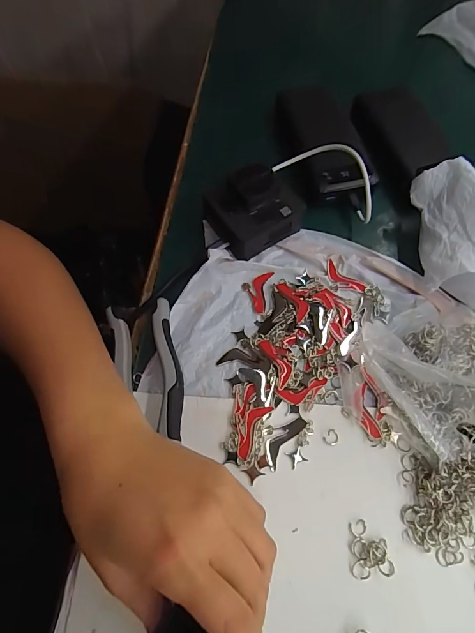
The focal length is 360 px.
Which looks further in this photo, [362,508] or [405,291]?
[405,291]

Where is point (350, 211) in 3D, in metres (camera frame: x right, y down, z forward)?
(0.122, -0.111, 0.389)

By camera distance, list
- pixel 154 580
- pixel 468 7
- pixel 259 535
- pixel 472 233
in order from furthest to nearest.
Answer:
pixel 468 7, pixel 472 233, pixel 259 535, pixel 154 580

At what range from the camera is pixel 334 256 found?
0.358 m

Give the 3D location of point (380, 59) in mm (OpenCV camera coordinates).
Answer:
(289, -511, 749)

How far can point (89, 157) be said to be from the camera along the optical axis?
0.897 meters

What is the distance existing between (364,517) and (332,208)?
0.301 metres

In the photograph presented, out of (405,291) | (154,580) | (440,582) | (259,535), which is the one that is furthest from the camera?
(405,291)

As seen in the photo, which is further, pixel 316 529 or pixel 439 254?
pixel 439 254

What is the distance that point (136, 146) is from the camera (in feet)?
2.823

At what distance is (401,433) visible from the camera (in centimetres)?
28.1

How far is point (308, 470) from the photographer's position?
271 mm

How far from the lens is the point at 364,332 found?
1.053 ft

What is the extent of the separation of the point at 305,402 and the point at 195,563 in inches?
6.56

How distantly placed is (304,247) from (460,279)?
143 mm

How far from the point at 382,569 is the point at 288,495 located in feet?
0.268

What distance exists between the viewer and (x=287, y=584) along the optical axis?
0.785ft

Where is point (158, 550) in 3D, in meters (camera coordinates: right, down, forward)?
(-0.035, 0.105, 0.152)

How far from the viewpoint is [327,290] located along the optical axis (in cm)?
34.2

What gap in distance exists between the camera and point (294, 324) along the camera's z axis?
0.324m

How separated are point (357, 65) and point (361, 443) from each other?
811mm

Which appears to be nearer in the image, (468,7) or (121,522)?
(121,522)

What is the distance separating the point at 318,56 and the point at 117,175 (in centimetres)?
52.3
